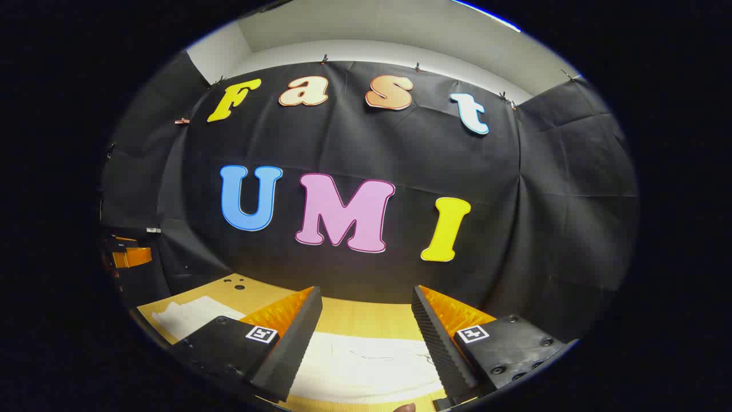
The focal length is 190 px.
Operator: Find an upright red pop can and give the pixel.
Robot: not in this picture
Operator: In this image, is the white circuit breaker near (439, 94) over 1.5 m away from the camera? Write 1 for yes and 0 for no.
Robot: not in this picture
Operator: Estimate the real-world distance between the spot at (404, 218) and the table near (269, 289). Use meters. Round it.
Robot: 0.77
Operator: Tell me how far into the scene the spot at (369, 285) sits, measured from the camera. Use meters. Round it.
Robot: 0.79
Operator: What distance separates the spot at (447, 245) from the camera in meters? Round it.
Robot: 0.77
